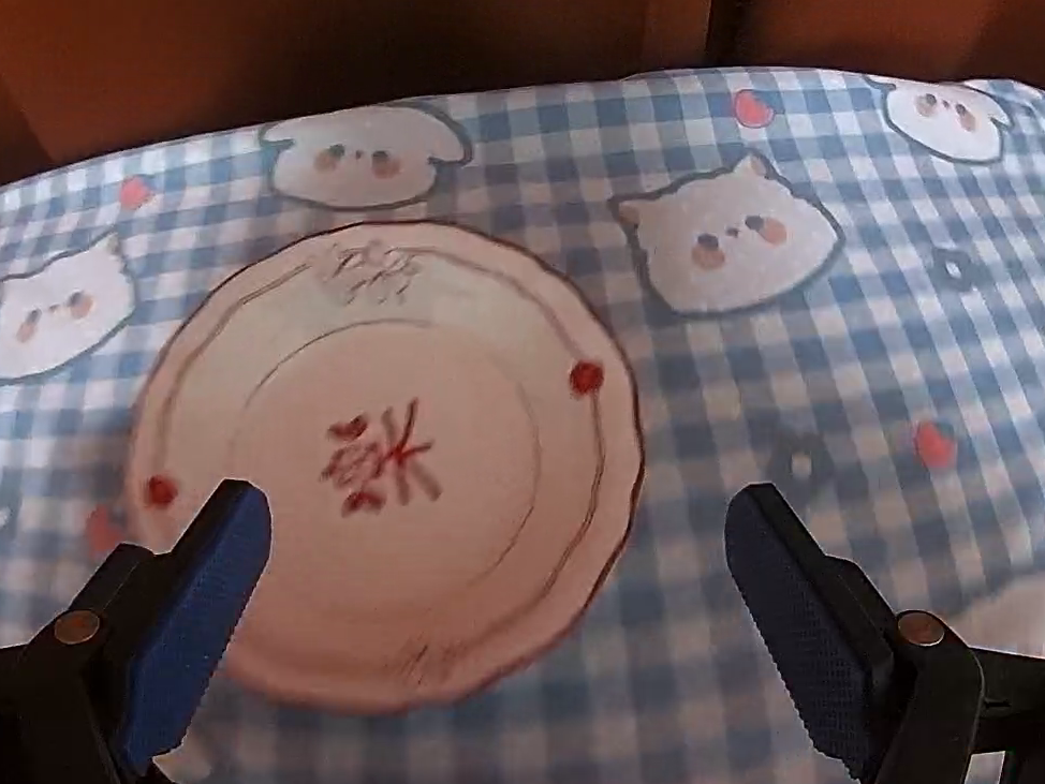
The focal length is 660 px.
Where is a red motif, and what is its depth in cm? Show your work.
Position in the image: (361, 462)
Edges: (323, 470), (431, 448)
Apparent size = √((431 - 323)² + (470 - 448)²) = 110 px
Real size ≈ 4.1 cm
Distance = focal length × real size / apparent size = 660 × 4.1 / 110 = 24.6 cm
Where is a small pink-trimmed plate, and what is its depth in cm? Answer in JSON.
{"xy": [426, 404], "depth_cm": 24.2}
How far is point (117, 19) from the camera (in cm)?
27.6
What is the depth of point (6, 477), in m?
0.237
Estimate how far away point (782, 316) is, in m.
0.263
